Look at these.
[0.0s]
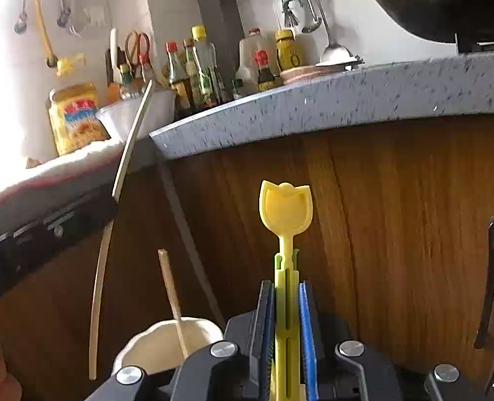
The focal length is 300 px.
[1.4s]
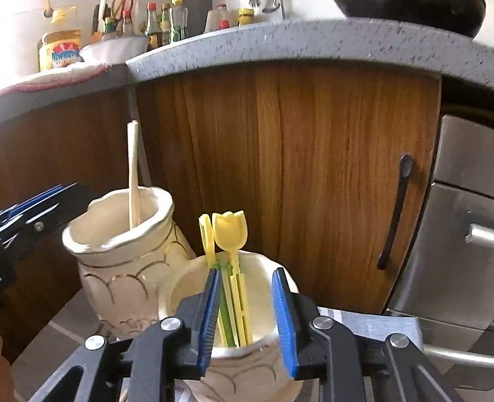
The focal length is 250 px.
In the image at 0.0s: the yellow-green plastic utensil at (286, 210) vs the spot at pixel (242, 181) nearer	the yellow-green plastic utensil at (286, 210)
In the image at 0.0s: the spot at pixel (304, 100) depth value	24.8 cm
